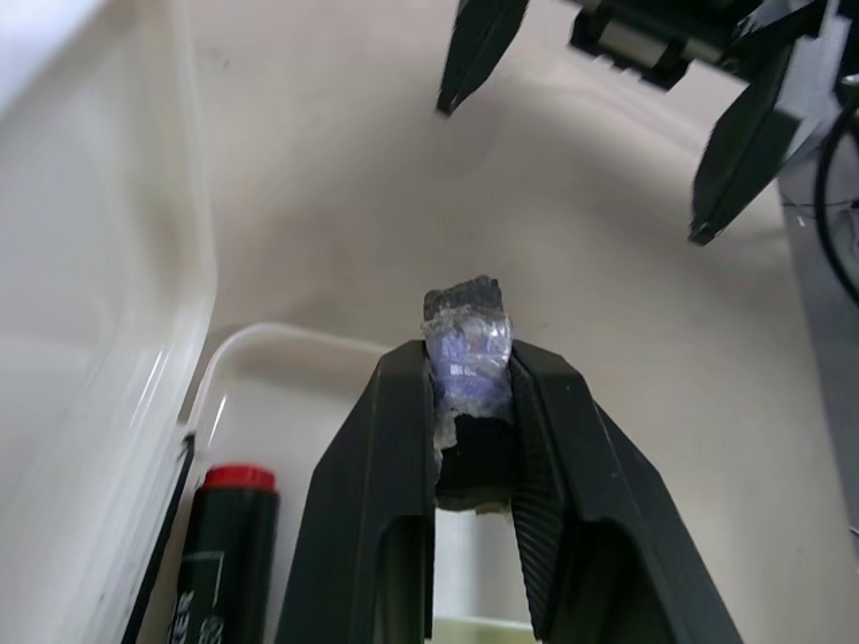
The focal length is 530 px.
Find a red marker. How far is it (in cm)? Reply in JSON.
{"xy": [226, 550], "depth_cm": 11.2}
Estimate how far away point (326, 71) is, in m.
0.203
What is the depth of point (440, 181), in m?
0.191
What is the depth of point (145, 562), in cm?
11.4
